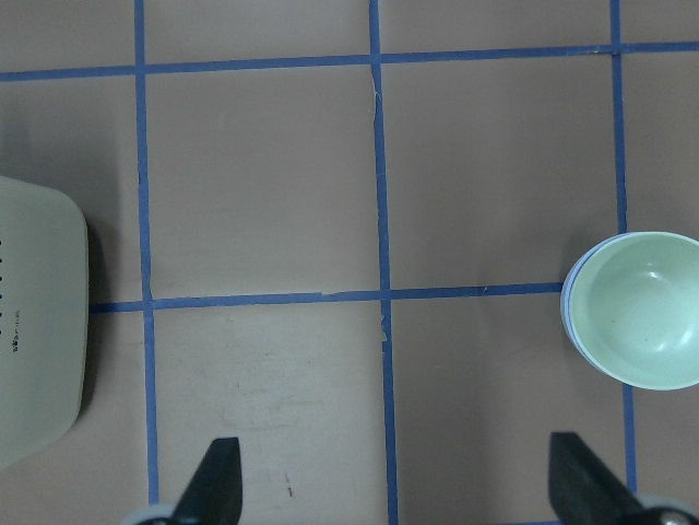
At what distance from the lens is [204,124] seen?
1.637ft

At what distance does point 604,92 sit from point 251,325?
414 mm

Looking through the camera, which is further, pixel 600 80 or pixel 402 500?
pixel 402 500

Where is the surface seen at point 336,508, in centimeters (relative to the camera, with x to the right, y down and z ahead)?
(-2.2, 25.2, 52.1)

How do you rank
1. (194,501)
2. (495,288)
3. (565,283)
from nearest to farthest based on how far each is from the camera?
(194,501) < (565,283) < (495,288)

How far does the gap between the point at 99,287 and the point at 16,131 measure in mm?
172

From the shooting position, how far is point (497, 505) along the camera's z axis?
0.530 meters

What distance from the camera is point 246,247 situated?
1.663 feet

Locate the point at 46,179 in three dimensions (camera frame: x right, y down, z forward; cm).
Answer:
(-30.9, -8.0, 50.4)

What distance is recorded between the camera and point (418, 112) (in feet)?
1.633

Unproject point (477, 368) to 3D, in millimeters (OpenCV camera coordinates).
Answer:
(120, 108, 517)

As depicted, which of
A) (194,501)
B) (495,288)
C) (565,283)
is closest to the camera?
(194,501)

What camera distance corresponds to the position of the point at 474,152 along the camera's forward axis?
500 mm

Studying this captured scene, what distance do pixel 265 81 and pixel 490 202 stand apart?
25.0cm

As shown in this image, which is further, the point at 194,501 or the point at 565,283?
the point at 565,283

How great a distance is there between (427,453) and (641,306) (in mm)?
258

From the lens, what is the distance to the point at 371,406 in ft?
1.685

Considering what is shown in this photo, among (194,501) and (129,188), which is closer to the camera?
(194,501)

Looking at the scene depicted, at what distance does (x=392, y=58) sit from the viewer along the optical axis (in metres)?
0.494

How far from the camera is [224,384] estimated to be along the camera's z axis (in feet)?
1.685

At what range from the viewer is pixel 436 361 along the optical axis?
51.5 cm

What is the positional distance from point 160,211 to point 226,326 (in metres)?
0.131

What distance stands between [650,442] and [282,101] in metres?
0.510
